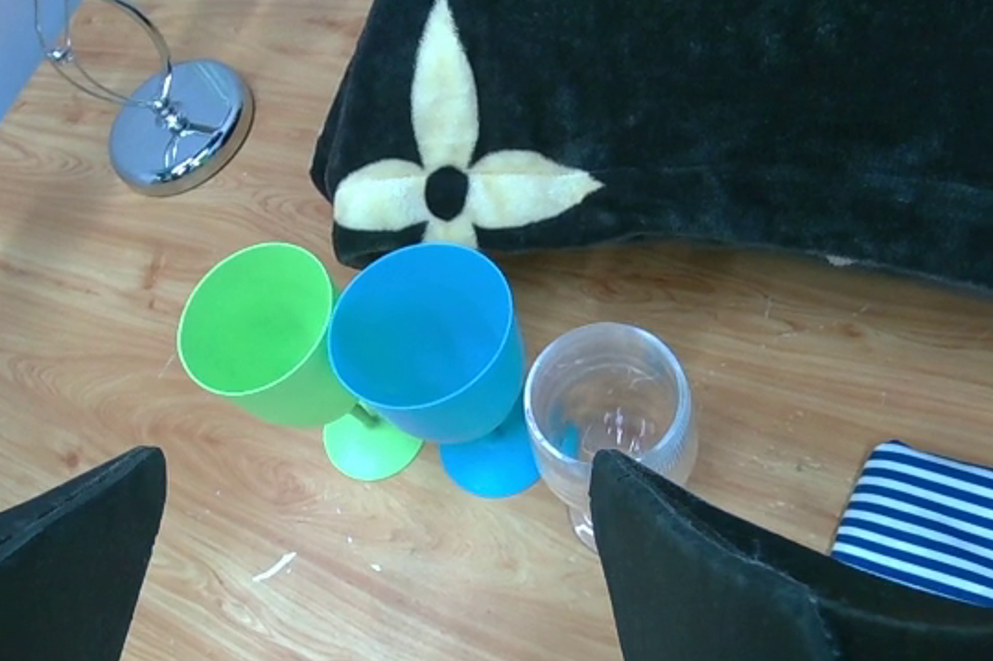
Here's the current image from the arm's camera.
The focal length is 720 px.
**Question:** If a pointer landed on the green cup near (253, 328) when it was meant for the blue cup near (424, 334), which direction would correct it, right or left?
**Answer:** right

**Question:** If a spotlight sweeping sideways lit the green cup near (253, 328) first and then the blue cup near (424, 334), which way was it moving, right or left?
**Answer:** right

